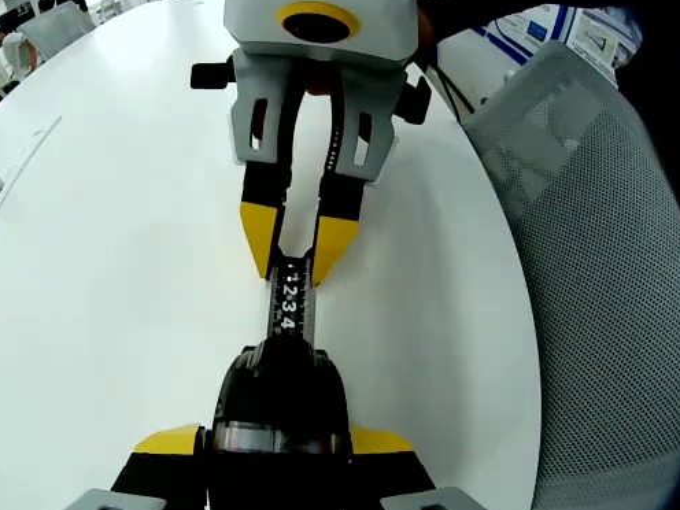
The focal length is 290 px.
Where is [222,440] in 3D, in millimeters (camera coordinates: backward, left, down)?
(-66, 32, 53)

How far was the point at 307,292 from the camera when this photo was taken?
17.1cm

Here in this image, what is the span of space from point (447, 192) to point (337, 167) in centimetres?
15.2

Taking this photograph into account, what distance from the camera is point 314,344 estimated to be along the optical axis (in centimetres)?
16.5

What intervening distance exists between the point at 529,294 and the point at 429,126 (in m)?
0.212

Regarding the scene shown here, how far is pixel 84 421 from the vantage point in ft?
0.349

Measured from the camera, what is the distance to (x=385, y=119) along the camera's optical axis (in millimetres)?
134

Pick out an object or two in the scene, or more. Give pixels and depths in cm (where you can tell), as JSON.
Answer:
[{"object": "tape measure", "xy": [274, 451], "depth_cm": 6.4}, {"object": "grey mesh chair", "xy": [605, 281]}]

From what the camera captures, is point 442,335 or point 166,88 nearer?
point 442,335

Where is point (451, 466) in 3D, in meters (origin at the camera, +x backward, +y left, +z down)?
(-0.140, -0.079, 0.129)

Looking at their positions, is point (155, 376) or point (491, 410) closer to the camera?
point (155, 376)

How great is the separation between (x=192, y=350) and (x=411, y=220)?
0.605 feet

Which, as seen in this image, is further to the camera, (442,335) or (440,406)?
(442,335)

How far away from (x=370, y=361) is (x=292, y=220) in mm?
111

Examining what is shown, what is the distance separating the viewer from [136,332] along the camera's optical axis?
14.6 centimetres

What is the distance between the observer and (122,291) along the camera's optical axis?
0.157 m

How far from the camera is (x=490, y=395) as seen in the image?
0.552ft

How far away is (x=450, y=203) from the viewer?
0.248 meters
